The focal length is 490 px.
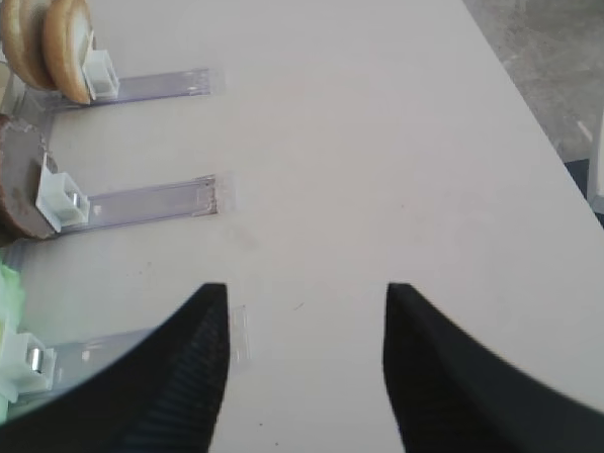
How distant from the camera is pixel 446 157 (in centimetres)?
39.2

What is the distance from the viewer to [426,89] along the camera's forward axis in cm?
44.0

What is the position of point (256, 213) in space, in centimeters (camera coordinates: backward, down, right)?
(-35.6, -0.9, -3.3)

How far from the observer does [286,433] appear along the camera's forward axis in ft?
0.895

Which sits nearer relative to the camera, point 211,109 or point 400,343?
point 400,343

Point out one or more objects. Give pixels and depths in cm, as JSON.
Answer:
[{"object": "grey floor", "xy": [557, 58], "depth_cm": 165.5}, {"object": "patties", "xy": [11, 184], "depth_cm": 28.6}]

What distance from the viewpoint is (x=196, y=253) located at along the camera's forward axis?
1.104 feet

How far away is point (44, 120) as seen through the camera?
0.407 metres

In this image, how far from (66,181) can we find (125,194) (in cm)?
4.7

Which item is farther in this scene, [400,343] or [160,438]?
[400,343]

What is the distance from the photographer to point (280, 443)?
0.886 ft

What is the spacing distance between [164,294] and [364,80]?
26.3cm

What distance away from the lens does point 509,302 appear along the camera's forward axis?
0.319 m

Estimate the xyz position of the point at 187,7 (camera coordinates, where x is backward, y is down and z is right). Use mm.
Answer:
(-512, -227, -118)

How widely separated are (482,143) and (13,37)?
357 millimetres

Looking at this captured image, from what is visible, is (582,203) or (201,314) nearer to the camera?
(201,314)

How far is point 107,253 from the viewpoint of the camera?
1.100 ft

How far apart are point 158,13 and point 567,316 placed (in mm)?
460
